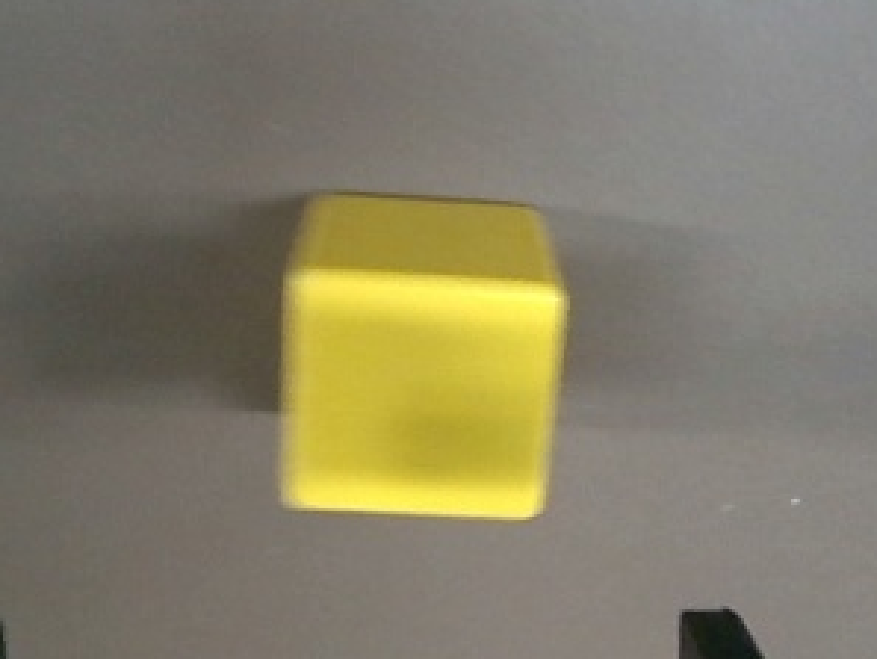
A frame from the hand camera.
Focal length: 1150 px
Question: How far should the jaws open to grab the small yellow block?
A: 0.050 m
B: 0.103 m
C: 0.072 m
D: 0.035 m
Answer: A

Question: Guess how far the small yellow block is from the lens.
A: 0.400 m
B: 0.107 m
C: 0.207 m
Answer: C

